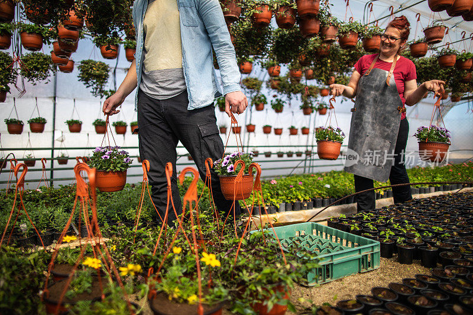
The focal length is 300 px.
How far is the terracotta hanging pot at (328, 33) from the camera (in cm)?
435.9
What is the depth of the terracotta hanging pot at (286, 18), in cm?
397.5
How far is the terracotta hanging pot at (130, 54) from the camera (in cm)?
498.0
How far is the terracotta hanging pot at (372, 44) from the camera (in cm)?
494.5
